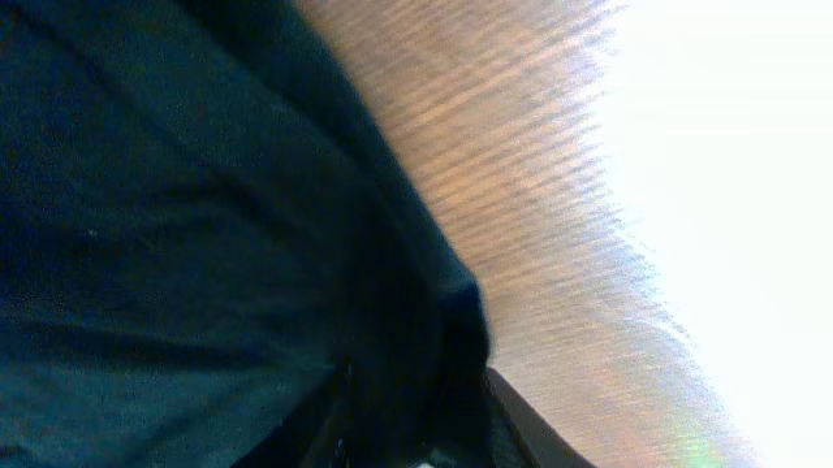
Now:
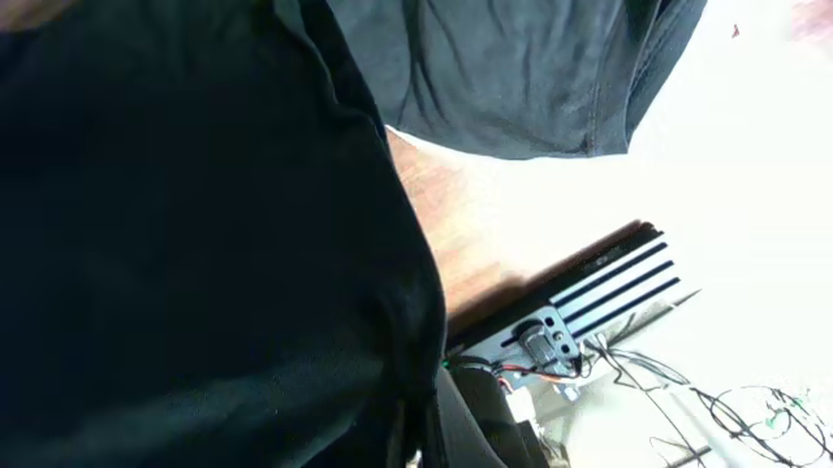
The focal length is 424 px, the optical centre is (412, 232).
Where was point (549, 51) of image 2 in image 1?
out of view
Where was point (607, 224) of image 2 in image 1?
out of view
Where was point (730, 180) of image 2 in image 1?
out of view
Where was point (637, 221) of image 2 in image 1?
out of view
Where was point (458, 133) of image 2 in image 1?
out of view
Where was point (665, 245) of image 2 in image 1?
out of view
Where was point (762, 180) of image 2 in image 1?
out of view
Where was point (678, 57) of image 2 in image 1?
out of view
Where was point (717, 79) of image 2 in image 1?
out of view
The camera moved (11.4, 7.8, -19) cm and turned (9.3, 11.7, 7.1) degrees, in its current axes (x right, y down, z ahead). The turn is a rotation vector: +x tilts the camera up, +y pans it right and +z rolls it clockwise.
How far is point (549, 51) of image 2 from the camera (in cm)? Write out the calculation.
In image 1: out of view, so can't triangulate
Depth ≈ 26.1 cm
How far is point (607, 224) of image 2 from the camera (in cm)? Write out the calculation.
In image 1: out of view, so can't triangulate
Depth ≈ 33.6 cm
